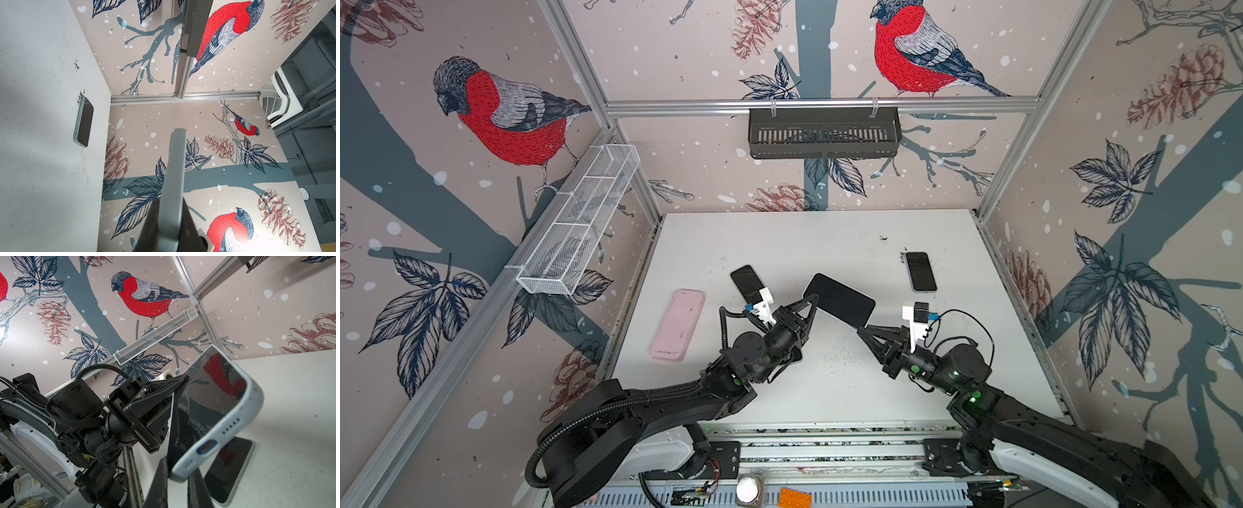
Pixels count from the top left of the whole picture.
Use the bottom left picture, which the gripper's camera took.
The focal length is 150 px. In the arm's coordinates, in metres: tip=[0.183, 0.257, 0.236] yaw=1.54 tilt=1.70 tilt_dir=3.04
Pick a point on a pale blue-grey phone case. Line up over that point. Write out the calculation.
Pale blue-grey phone case: pixel (229, 428)
Spot straight below the gripper: (179, 466)
Gap right in the picture ≈ 0.039 m
Gap up in the picture ≈ -0.014 m, ignoring height (the point only appears above the landing spot because of the viewpoint)
Picture right, in the arm's axes = (cos(yaw), sin(yaw)) = (cos(1.54), sin(1.54)) = (0.031, 1.000)
Picture up, in the arm's axes = (-sin(yaw), cos(yaw)) = (-1.000, 0.031)
Move = gap right × picture right + gap up × picture up = 0.039 × (0.031, 1.000) + (-0.014) × (-1.000, 0.031) = (0.015, 0.039) m
Goal = tip + move = (0.183, 0.257) + (0.015, 0.039) = (0.198, 0.296) m
Distance to move = √(0.015² + 0.039²) = 0.042 m
Already lined up (within 0.02 m)? 0.042 ≥ 0.02, so no
